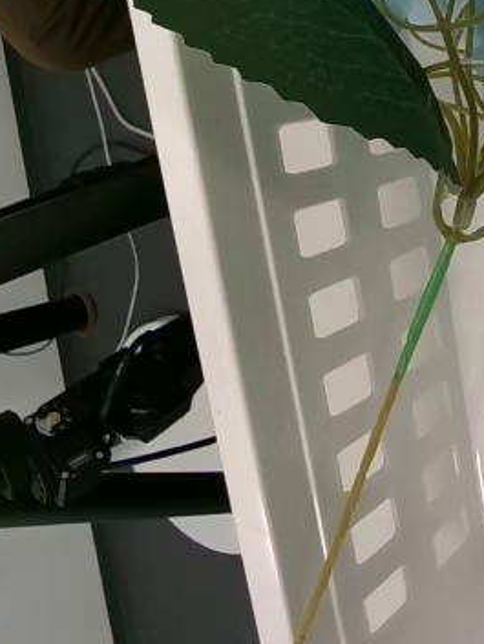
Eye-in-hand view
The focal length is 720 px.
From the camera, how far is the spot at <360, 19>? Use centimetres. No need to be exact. about 15 cm
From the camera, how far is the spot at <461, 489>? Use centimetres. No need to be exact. about 27 cm
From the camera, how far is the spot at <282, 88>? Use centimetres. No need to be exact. about 13 cm
